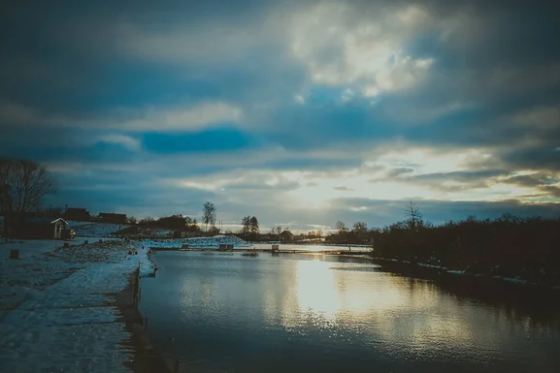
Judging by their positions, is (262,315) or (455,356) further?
(262,315)

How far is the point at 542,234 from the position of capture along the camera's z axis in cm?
3719

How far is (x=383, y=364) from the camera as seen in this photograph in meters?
12.2

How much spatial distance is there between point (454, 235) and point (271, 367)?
5008cm

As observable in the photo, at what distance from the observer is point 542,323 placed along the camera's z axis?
19743 millimetres

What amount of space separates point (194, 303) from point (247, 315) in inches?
138

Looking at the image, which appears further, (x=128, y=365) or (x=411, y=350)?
(x=411, y=350)

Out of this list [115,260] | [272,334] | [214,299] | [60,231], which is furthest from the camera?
[60,231]

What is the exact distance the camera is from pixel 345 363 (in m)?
12.1

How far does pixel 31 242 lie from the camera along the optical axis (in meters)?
58.1

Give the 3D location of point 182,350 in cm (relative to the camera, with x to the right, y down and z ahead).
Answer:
(-297, 502, 1248)

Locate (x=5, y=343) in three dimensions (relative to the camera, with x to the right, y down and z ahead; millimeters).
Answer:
(-7372, 4222, 10984)

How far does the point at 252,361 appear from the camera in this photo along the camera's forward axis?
39.2 feet

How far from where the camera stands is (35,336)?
11.7m

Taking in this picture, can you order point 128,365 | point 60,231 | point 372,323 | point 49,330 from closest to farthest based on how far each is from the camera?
point 128,365 < point 49,330 < point 372,323 < point 60,231

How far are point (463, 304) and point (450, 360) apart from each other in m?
12.7

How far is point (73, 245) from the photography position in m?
55.1

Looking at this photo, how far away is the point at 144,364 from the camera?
9937 mm

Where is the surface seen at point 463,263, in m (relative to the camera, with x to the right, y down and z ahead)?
(22.71, 9.49, 50.23)

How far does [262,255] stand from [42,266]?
51.5 meters

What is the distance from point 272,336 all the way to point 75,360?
6.97 metres

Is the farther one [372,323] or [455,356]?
[372,323]

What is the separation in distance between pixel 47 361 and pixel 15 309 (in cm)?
699
